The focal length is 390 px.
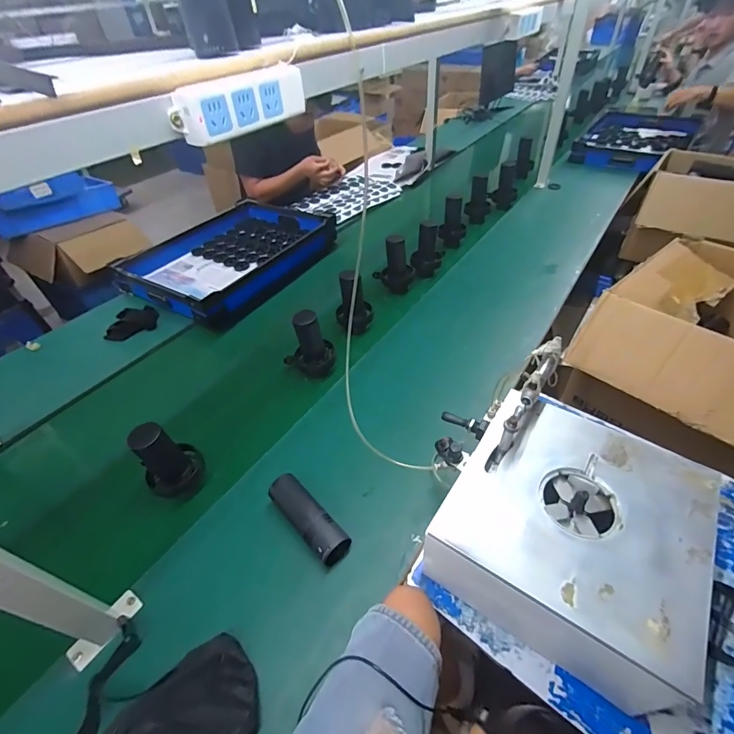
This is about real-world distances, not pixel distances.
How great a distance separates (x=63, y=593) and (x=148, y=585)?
0.484ft

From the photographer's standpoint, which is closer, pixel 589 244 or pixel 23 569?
pixel 23 569

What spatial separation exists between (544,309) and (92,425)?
1.22 m

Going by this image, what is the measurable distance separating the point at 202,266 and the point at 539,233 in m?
1.20

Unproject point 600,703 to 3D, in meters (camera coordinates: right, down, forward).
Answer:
(0.302, 0.434, 0.501)

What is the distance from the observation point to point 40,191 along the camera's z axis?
2.02 metres

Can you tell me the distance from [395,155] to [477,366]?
1748 millimetres

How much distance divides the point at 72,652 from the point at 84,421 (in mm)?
567

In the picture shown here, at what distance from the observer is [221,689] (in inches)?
19.43

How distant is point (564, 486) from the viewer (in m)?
0.56

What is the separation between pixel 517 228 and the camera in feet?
4.69

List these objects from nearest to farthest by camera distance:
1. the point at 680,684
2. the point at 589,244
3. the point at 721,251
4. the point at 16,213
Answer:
the point at 680,684, the point at 721,251, the point at 589,244, the point at 16,213

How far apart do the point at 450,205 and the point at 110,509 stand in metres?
1.24

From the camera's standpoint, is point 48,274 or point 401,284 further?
point 48,274

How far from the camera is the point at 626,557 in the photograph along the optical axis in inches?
18.61

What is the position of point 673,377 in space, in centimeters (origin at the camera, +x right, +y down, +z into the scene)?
(63.7, 2.3, 80.9)

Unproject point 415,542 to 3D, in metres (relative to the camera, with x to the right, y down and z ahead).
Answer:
(0.080, 0.290, 0.642)

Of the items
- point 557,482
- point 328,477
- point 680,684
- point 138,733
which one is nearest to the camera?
point 680,684

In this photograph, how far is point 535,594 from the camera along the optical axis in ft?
1.49

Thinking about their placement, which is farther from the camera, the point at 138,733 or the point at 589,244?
the point at 589,244

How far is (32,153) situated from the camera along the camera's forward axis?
1.07 metres

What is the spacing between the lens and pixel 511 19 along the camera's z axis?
95.5 cm

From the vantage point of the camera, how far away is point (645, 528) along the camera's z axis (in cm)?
49.6
